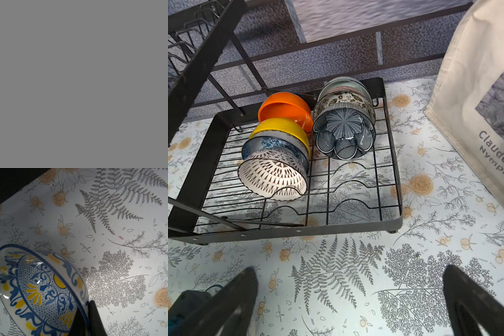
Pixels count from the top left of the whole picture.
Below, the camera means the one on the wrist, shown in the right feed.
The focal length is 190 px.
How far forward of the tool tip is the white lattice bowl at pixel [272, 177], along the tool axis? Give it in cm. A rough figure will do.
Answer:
26 cm in the pointing direction.
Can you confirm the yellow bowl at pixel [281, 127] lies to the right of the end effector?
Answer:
no
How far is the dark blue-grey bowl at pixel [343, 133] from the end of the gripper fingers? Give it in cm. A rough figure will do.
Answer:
About 32 cm straight-line.
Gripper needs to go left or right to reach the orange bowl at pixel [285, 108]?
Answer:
I'm going with left.
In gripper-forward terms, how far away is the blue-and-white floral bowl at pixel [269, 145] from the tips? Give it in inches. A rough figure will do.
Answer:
Around 9 in forward.
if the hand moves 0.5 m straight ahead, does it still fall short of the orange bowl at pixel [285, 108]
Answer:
no
